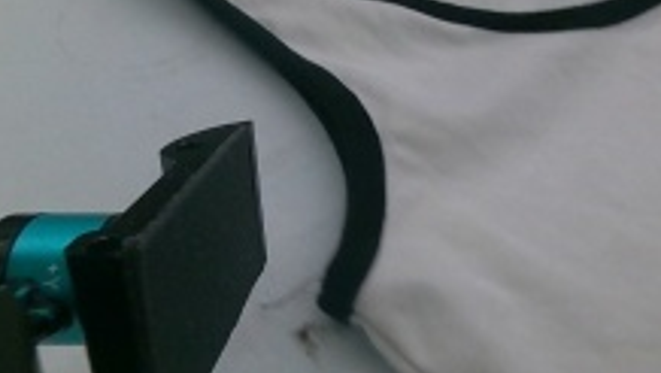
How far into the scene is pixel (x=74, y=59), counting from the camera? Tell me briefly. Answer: The depth of pixel (x=74, y=59) is 21.3 centimetres.
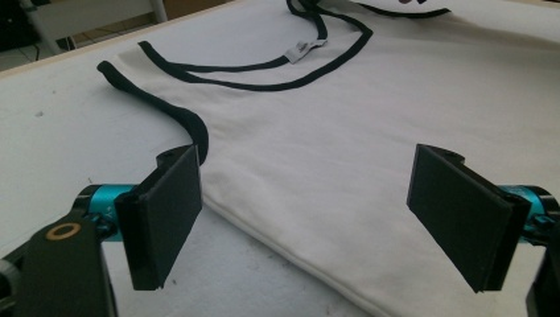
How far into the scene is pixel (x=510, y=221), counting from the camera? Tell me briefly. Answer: The depth of pixel (x=510, y=221) is 6.4 centimetres.
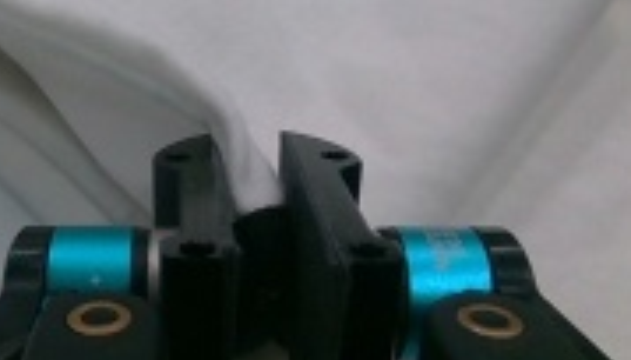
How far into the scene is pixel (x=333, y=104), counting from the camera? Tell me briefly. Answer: The depth of pixel (x=333, y=104) is 16.5 centimetres.
